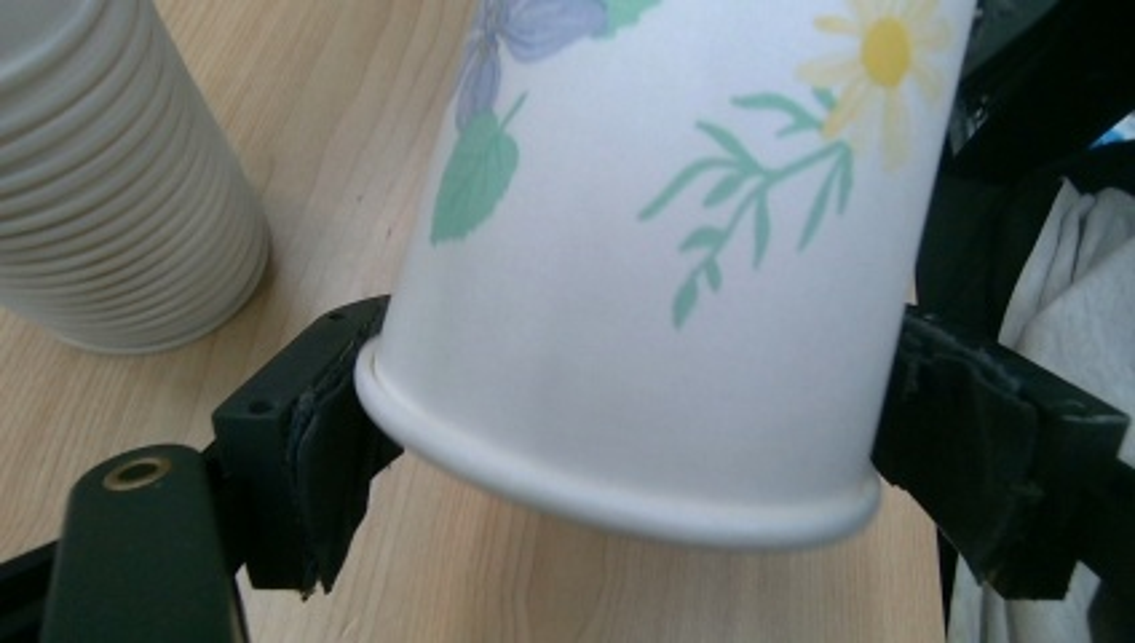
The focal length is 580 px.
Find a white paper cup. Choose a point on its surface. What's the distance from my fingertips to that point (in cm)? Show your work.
Where the fingertips would meet: at (616, 360), depth ~ 11.4 cm
White paper cup: at (633, 352), depth ~ 6.4 cm
Forward = object depth - fingertip depth = 6.4 - 11.4 = -5.0 cm
Right of the fingertips ~ -0.2 cm
Down from the fingertips ~ -0.4 cm
Total distance = sqrt(forward**2 + right**2 + down**2) = sqrt((-5.0)**2 + (-0.2)**2 + (-0.4)**2) = 5.0 cm
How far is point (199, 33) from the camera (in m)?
0.224
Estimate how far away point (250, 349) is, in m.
0.182
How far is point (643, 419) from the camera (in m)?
0.065
